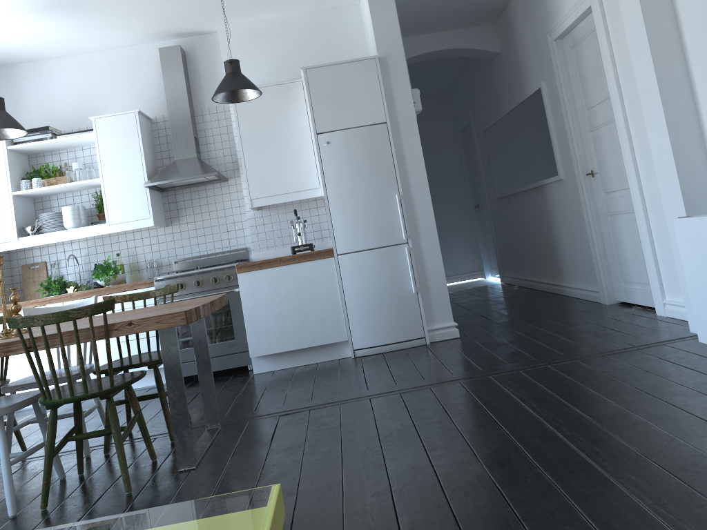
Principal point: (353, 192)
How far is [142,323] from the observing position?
267cm

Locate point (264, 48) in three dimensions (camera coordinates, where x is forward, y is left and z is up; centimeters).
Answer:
(570, 84, 135)

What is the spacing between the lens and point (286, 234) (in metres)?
5.54

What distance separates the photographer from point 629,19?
12.4 feet

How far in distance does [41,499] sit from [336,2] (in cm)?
447

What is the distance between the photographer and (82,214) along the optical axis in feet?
18.0

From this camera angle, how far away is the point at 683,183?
11.6ft

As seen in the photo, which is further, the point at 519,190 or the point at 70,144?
the point at 519,190

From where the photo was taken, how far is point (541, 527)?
1.72 m

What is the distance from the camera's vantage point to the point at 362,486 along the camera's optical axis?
7.30 feet

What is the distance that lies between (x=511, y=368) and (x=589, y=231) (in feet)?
7.19

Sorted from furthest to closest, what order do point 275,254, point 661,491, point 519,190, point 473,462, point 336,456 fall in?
point 519,190
point 275,254
point 336,456
point 473,462
point 661,491

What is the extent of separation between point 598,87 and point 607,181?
30.5 inches

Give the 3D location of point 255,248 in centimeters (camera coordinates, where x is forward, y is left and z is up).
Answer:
(553, 89, -51)

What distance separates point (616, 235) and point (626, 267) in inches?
10.6

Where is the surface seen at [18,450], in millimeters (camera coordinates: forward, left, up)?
(3658, 2017, -1555)

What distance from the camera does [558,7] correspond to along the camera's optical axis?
5.24 metres

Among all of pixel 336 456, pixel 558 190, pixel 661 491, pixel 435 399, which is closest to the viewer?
pixel 661 491

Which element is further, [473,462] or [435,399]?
[435,399]

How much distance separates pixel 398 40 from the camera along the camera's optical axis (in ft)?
16.7

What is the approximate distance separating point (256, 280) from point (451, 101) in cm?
594

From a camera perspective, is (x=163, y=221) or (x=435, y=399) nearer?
(x=435, y=399)

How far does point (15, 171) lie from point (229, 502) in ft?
12.5
